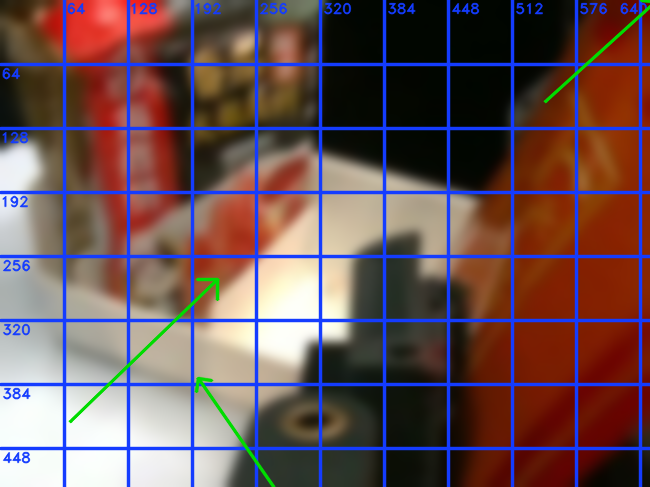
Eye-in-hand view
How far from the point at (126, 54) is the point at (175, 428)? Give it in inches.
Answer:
roughly 7.3 inches
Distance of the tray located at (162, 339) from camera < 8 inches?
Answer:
nope
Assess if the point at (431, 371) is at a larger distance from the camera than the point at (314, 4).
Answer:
nope
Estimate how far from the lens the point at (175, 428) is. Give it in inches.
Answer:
roughly 15.9 inches
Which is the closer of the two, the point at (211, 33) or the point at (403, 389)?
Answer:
the point at (403, 389)
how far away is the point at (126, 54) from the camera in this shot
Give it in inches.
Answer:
roughly 14.1 inches
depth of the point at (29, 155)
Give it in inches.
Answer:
roughly 24.7 inches
